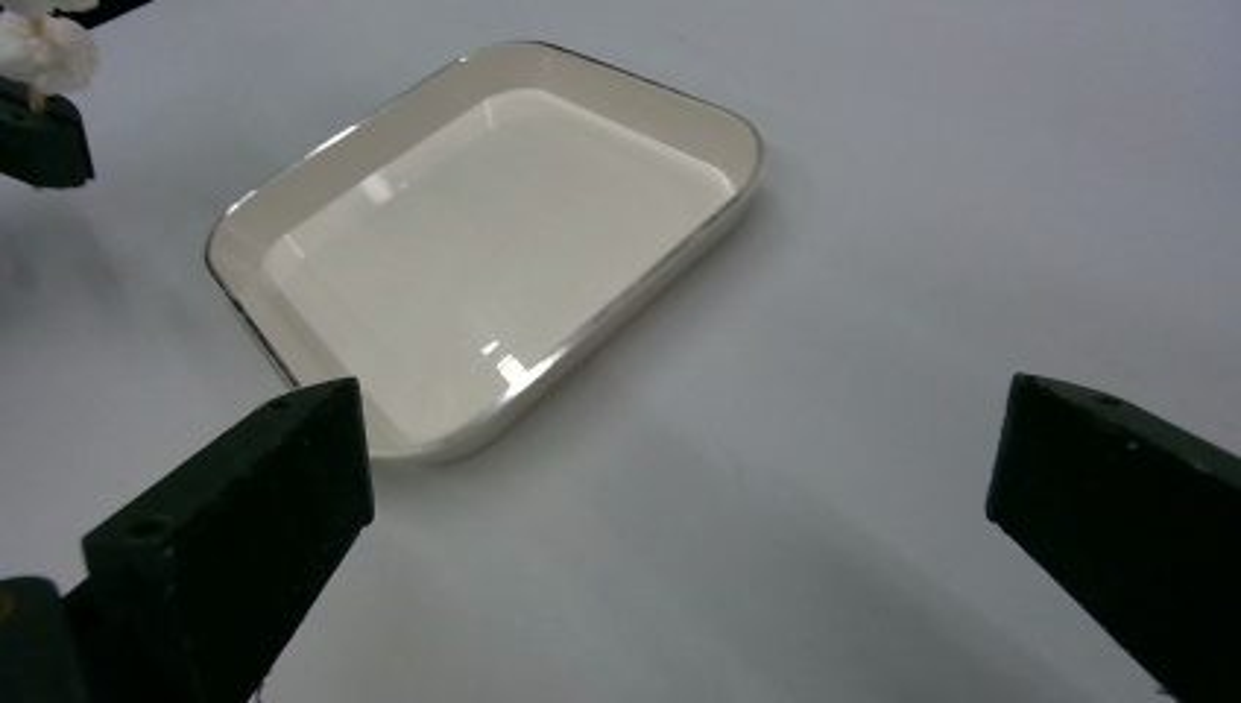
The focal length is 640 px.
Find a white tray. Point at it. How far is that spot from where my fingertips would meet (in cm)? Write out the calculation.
Where the fingertips would meet: at (669, 388), depth ≈ 11.2 cm
White tray: at (446, 256), depth ≈ 21.2 cm
Forward = object depth − fingertip depth = 21.2 − 11.2 = 10.0 cm
Right of the fingertips ≈ -6.6 cm
Down from the fingertips ≈ -3.8 cm
Total distance = √(forward² + right² + down²) = √(10.0² + (-6.6)² + (-3.8)²) = 12.6 cm
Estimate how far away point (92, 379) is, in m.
0.213
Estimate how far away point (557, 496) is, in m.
0.153
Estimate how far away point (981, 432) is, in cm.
14.2
